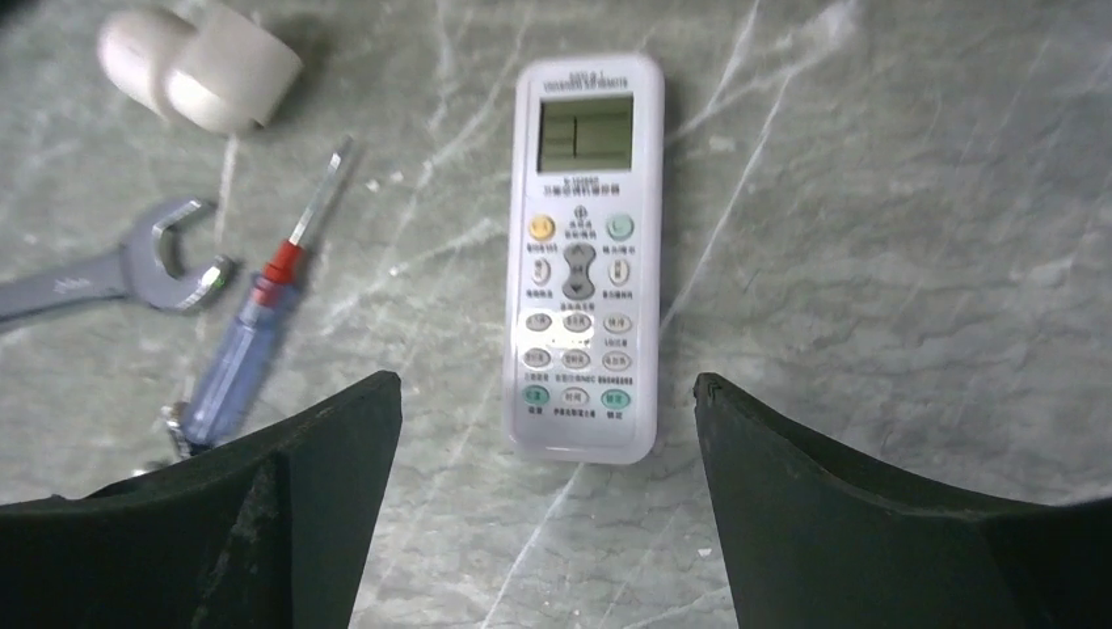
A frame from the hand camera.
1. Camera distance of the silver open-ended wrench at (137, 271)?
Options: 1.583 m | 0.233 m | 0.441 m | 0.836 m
0.233 m
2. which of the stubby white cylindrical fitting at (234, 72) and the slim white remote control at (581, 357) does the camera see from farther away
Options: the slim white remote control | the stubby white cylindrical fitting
the stubby white cylindrical fitting
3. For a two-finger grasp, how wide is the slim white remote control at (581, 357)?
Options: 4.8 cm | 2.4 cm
4.8 cm
